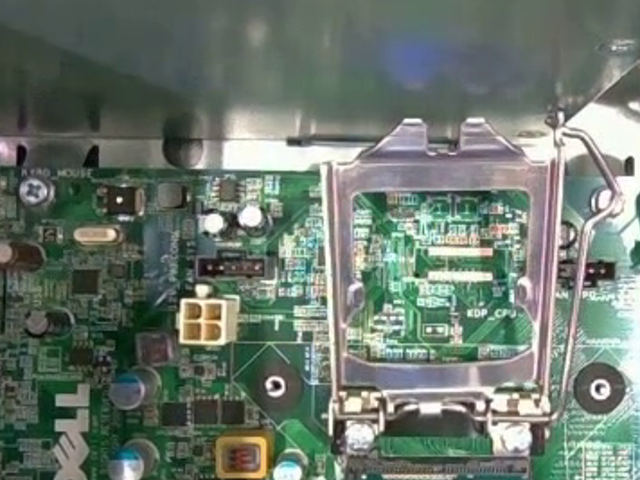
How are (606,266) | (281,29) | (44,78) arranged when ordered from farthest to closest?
(606,266), (44,78), (281,29)

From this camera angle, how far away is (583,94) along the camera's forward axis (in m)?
0.12

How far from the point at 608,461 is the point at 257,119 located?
0.11m

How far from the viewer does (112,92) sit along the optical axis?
0.14 metres

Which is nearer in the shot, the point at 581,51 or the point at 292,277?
the point at 581,51

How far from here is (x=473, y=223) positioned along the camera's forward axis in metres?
0.16

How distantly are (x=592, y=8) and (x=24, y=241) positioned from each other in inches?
5.41

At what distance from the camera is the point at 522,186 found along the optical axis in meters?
0.14

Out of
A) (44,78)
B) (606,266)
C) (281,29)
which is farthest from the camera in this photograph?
(606,266)

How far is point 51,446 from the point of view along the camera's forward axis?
0.17 meters

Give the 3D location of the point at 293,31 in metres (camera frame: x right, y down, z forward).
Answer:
(-0.003, -0.028, 0.098)

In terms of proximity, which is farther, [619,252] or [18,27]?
[619,252]

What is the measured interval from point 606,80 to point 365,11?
0.05 meters

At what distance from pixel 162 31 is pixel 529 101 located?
0.07 m

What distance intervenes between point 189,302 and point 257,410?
0.099 ft

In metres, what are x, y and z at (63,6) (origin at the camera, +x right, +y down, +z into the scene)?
(-0.032, -0.029, 0.094)

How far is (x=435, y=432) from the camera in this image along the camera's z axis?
159mm

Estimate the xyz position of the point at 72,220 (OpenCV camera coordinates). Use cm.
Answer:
(-5.7, -0.4, 17.2)

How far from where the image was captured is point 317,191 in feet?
0.55

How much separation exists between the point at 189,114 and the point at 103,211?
0.04 metres

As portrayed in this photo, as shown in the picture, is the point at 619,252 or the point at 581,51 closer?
the point at 581,51

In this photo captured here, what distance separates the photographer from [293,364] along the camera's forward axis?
16.6 cm

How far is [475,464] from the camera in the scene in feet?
0.51
